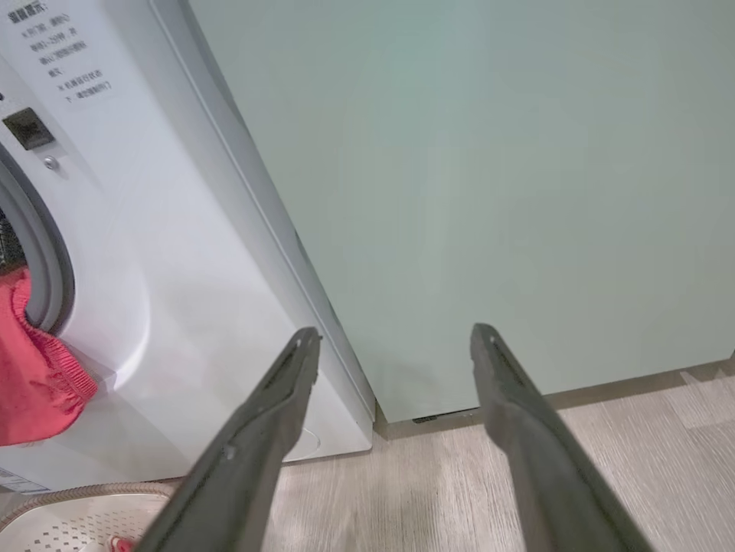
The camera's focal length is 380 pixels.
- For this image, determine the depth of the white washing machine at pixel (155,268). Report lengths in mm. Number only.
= 294
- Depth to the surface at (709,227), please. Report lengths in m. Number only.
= 0.281
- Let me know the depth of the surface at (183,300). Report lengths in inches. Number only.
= 12.5
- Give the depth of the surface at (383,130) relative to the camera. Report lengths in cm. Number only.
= 23.1
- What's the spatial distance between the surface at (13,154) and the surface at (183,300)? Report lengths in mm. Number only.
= 148
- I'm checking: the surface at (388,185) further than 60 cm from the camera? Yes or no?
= No
